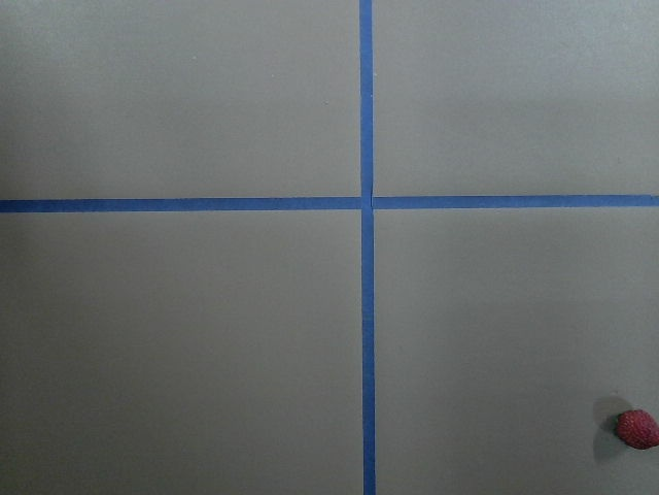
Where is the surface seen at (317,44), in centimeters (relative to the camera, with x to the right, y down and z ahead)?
(-1.0, -16.1, 37.5)

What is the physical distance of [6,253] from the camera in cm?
37.5

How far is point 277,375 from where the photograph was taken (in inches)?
15.20

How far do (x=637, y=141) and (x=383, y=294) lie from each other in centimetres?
24.0

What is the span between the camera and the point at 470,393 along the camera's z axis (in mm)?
392

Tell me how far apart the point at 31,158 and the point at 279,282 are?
0.708 ft

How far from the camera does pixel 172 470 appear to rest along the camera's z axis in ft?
1.270

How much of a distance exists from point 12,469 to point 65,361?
0.099m

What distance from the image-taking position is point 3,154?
37.1 centimetres

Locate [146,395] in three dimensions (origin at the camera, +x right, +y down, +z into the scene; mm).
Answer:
(-147, 116, 384)

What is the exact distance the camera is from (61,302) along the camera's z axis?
37.8cm

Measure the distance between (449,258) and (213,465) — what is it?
25.4cm

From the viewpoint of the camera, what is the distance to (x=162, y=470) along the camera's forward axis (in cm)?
38.7

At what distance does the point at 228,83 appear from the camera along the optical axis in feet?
1.229

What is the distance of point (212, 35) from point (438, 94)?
0.182 metres

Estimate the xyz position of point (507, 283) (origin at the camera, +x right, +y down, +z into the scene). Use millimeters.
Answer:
(144, 27, 389)

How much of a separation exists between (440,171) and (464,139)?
0.105 ft

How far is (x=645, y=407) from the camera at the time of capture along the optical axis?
397 mm
